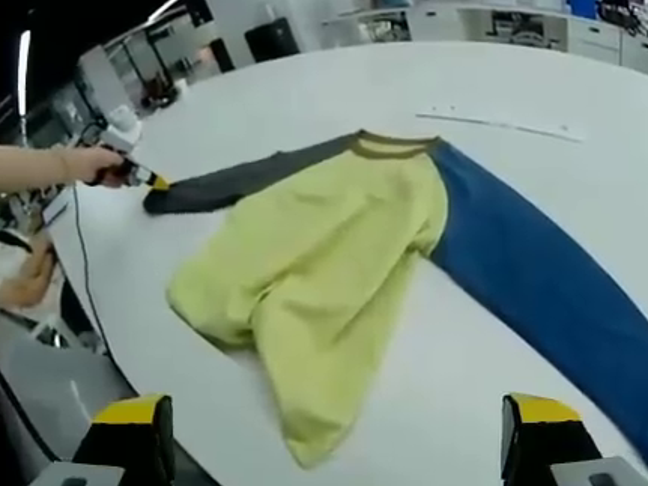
Between the spot at pixel (x=456, y=101) and the spot at pixel (x=173, y=119), which is further from where the shot was taken?
a) the spot at pixel (x=456, y=101) b) the spot at pixel (x=173, y=119)
-> b
Find how much deeper the spot at pixel (x=531, y=75) is than the spot at pixel (x=277, y=348) in this image.
a) 56.5 cm b) 29.6 cm c) 107.9 cm
-> b
The spot at pixel (x=575, y=130) — depth?
a) 9.2 cm b) 18.4 cm c) 74.1 cm d) 36.9 cm
-> d
Quick one: how much further out is the spot at pixel (x=289, y=8) than the spot at pixel (x=124, y=127)?
a) 178.1 cm b) 97.3 cm
-> a
